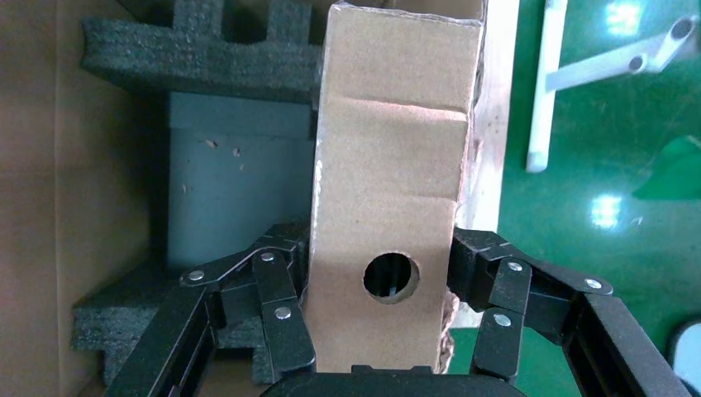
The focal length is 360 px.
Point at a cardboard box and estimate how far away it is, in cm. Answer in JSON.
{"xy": [400, 55], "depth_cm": 11.8}
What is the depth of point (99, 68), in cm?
30.1
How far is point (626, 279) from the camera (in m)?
0.540
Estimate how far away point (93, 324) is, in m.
0.321
